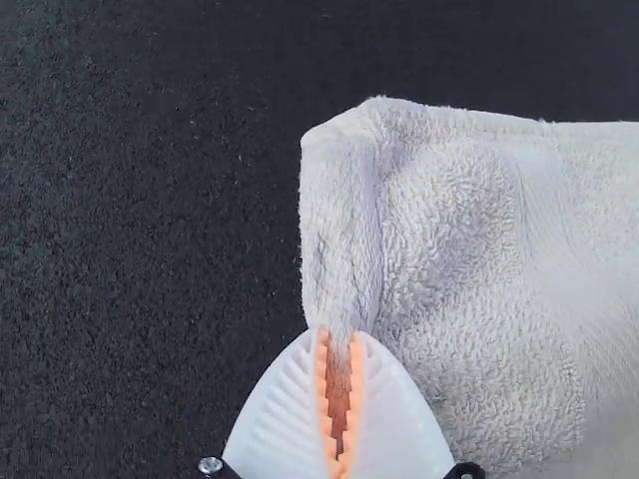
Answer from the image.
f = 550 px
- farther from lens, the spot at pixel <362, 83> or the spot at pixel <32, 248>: spot at pixel <362, 83>
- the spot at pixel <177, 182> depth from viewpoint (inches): 6.4
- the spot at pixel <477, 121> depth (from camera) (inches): 6.2
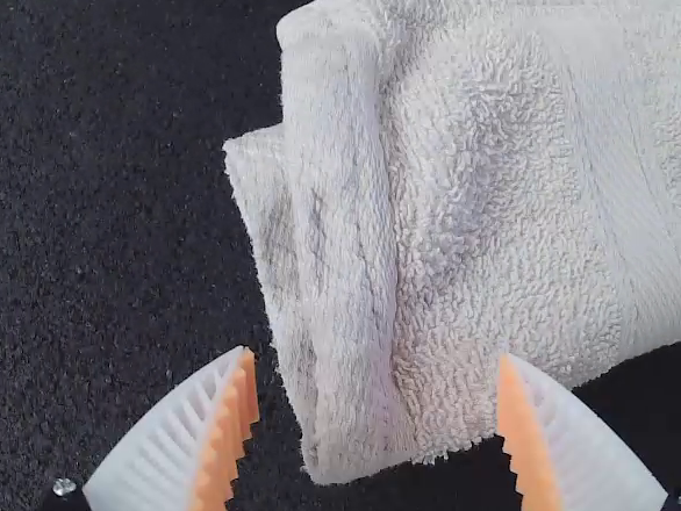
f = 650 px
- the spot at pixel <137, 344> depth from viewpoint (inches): 5.5
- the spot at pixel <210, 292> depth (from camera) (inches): 5.6
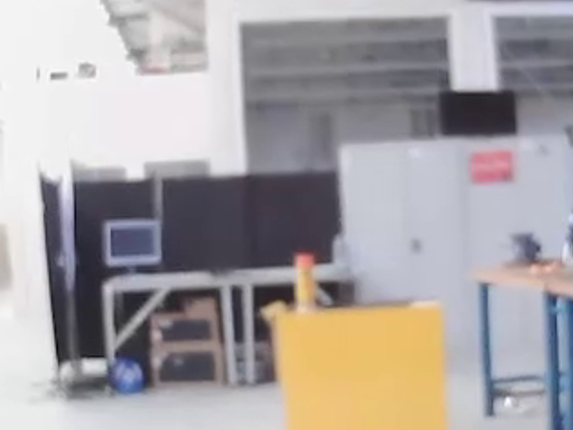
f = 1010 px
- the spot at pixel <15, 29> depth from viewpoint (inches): 359.7
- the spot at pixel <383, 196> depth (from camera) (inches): 276.7
